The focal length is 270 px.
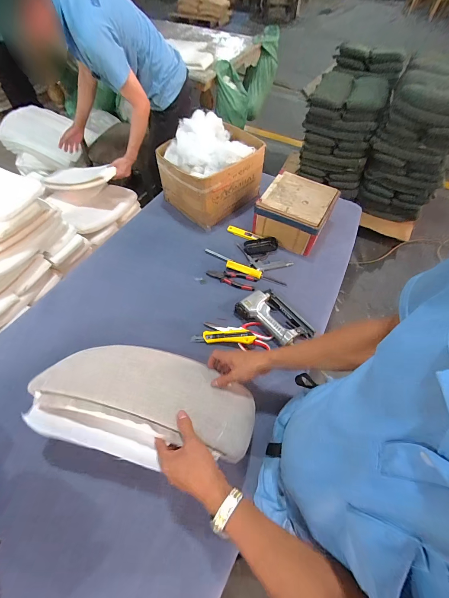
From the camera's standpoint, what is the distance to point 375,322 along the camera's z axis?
0.454 meters

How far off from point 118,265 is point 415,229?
2058 millimetres

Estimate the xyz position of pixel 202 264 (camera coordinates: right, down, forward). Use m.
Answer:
(-0.072, -0.113, 0.867)

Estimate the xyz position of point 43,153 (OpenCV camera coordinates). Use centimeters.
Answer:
(-123.0, -98.9, 181.5)

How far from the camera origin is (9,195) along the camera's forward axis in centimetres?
106.8

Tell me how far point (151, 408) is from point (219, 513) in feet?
0.643

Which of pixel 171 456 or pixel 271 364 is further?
pixel 271 364

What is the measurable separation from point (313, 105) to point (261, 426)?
1.931 m

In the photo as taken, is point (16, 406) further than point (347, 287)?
No

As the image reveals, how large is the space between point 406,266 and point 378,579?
2155 mm

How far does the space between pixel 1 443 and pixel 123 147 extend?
2133mm

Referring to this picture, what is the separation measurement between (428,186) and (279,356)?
187.4 cm

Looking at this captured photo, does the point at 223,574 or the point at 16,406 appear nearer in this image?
the point at 223,574

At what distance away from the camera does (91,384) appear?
0.507m

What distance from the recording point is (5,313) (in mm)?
1172

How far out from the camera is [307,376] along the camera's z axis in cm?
56.2

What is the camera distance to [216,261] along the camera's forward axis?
2.863 feet

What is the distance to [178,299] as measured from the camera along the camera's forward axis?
2.628 feet

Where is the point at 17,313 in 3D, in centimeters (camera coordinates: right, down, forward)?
(-94.0, 6.8, 121.6)

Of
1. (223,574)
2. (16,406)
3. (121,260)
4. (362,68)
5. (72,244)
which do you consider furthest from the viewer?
(362,68)

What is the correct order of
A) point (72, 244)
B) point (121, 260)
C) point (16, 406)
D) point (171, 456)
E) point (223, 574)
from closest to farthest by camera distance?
point (171, 456) → point (223, 574) → point (16, 406) → point (121, 260) → point (72, 244)

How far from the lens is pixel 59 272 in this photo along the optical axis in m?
1.327

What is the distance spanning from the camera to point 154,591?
0.458 meters
